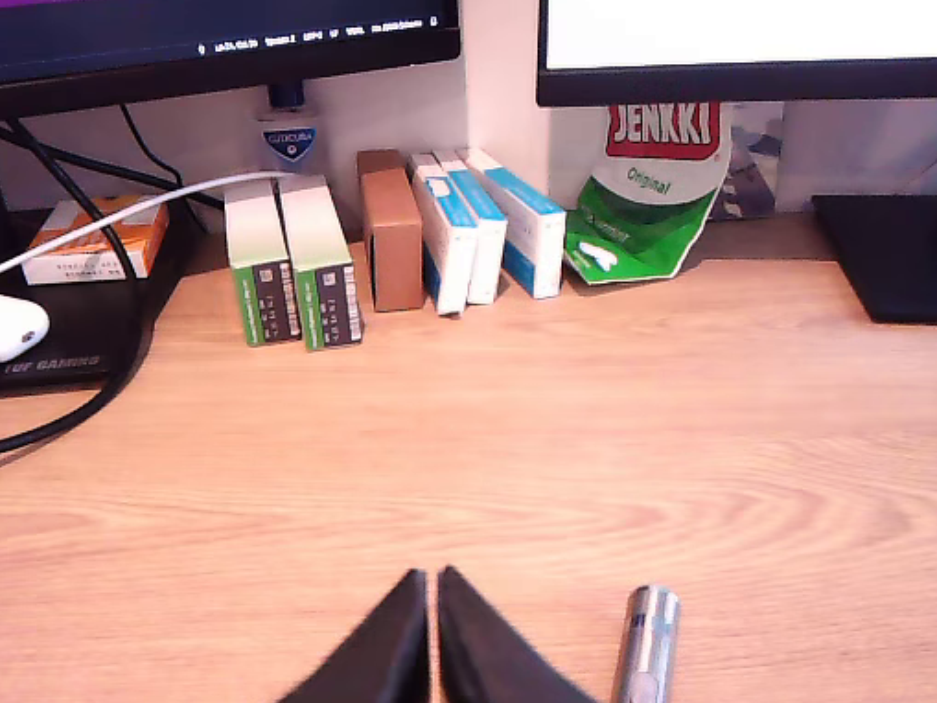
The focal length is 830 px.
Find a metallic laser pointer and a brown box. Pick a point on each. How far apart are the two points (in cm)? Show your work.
Metallic laser pointer: pixel (647, 663), depth ≈ 26.0 cm
Brown box: pixel (391, 236), depth ≈ 46.5 cm
Gap across the image ≈ 19.7 cm
Depth gap = 46.5 - 26.0 = 20.5 cm
Distance = sqrt(gap across the image^2 + depth gap^2) = sqrt(19.7^2 + 20.5^2) = 28.4 cm
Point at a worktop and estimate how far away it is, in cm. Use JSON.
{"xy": [538, 440], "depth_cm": 37.4}
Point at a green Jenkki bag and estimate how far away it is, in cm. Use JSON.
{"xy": [647, 208], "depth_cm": 53.0}
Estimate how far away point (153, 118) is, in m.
0.546
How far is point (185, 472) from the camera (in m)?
0.371
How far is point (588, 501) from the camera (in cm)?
33.7
